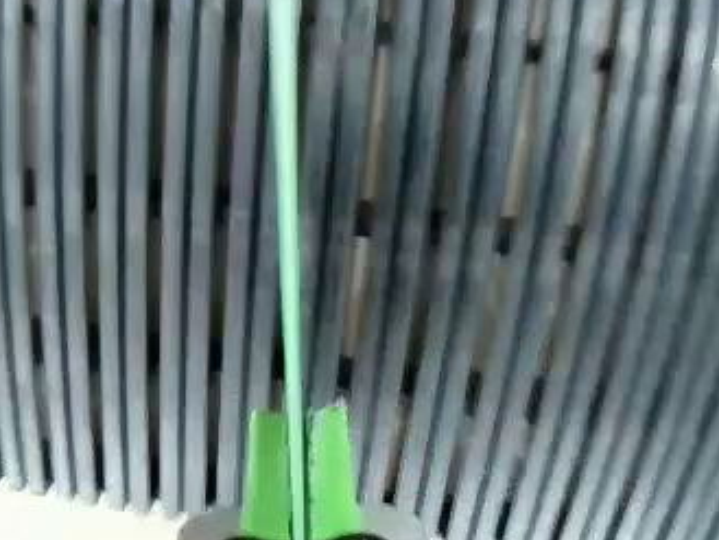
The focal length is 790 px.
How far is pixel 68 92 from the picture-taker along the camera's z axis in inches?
6.53

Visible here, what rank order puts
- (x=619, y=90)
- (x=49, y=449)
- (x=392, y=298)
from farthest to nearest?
(x=49, y=449)
(x=392, y=298)
(x=619, y=90)

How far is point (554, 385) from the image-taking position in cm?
18.8

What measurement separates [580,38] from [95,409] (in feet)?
0.494

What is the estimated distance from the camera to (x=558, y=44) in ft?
0.519

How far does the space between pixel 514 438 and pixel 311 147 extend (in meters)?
0.088

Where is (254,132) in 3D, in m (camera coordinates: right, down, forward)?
(-0.022, -0.030, 0.168)

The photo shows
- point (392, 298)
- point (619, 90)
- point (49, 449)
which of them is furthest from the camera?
point (49, 449)

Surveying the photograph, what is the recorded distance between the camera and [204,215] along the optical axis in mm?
176

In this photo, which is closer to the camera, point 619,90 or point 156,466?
point 619,90

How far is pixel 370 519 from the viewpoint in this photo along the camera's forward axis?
0.118 m

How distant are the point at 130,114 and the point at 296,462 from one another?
9.0cm

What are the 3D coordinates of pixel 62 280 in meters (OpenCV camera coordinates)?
(-0.073, 0.003, 0.185)

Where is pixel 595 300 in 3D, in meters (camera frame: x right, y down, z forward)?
(0.055, 0.007, 0.180)

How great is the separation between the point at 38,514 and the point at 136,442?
0.070 m

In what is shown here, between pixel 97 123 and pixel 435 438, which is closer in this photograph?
pixel 97 123

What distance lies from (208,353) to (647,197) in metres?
0.110

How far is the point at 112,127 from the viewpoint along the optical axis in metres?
0.168

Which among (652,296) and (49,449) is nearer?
(652,296)

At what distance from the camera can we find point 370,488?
20.2 cm

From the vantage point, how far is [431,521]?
0.205 metres

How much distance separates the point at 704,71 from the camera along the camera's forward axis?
0.160 meters

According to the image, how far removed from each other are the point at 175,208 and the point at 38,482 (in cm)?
9.5
